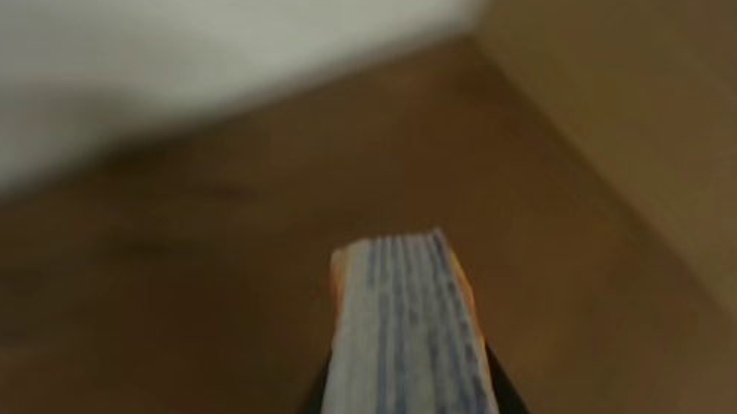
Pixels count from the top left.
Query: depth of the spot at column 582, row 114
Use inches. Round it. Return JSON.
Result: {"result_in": 19}
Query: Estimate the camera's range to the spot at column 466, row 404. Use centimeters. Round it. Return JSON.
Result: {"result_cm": 7}
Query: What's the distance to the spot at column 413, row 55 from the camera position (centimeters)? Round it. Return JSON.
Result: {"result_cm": 53}
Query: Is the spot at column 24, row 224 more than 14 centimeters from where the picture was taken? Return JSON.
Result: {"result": true}
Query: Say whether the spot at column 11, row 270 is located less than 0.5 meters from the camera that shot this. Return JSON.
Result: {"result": true}
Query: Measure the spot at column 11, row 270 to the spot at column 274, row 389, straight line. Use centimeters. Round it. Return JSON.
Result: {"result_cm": 18}
